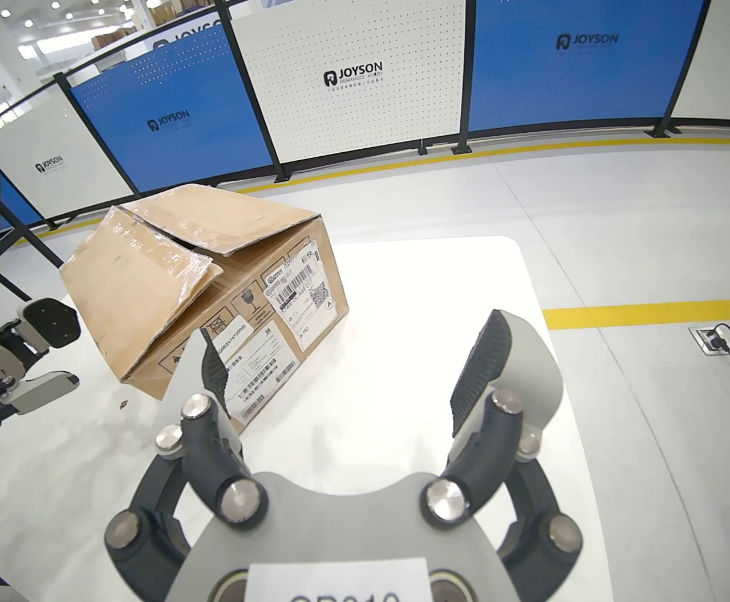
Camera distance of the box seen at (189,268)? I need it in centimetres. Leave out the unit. 24.6
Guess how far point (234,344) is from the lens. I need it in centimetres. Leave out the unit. 27.5
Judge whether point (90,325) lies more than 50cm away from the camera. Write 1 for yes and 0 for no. 0
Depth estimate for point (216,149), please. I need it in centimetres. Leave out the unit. 221.0
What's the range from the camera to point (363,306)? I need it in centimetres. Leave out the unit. 41.9
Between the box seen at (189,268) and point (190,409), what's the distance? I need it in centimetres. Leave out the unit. 20.1
